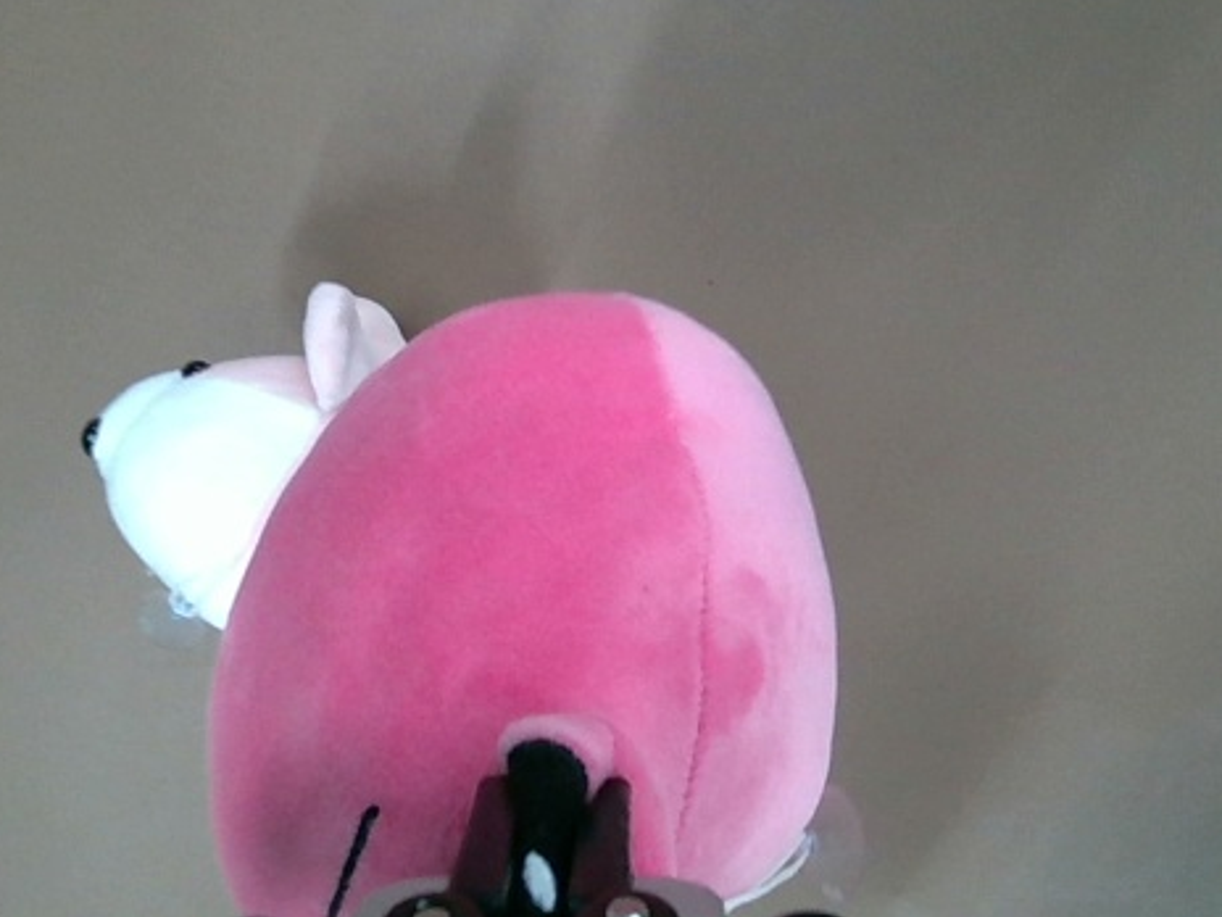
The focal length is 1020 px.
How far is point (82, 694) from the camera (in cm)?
55.9
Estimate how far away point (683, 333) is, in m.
0.217
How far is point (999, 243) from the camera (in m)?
0.489
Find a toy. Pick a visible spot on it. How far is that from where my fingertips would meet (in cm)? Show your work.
Where the fingertips would meet: at (552, 831), depth ≈ 16.4 cm
Toy: at (541, 554), depth ≈ 18.1 cm
Forward = object depth - fingertip depth = 18.1 - 16.4 = 1.7 cm
Right of the fingertips ≈ -0.3 cm
Down from the fingertips ≈ -4.3 cm
Distance = sqrt(forward^2 + right^2 + down^2) = sqrt(1.7^2 + (-0.3)^2 + (-4.3)^2) = 4.6 cm
